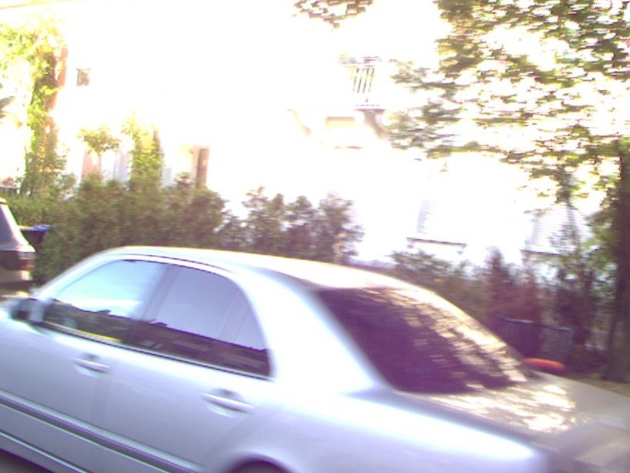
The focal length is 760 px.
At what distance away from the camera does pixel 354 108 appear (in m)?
17.1

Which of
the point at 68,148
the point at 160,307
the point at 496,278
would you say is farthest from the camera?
the point at 68,148

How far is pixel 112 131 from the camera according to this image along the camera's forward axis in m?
23.7

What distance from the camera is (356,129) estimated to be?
18.2m

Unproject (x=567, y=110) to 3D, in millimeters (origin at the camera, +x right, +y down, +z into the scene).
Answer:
(3587, -1708, 10669)

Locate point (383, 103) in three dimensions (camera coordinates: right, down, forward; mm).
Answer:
(1616, -2972, 17734)

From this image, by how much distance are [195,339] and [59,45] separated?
79.6 feet

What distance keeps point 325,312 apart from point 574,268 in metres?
9.59

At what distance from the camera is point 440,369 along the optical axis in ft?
10.3

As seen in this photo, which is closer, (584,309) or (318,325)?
(318,325)

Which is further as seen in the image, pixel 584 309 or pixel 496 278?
pixel 584 309

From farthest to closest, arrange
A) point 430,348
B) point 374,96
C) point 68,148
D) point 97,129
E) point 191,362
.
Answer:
point 97,129 → point 68,148 → point 374,96 → point 191,362 → point 430,348

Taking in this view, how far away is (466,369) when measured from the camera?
3.26 m

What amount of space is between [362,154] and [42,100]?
12382 mm

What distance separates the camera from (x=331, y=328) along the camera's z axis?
10.5 feet

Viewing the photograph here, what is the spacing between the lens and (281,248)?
10.1 metres

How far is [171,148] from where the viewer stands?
2214 cm

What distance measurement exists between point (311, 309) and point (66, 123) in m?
23.6

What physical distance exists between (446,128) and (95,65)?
17.5 m

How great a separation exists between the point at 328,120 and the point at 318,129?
0.39m

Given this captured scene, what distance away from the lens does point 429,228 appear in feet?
55.8

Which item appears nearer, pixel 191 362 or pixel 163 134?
pixel 191 362

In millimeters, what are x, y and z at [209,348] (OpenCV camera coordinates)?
(-499, 514, 3642)
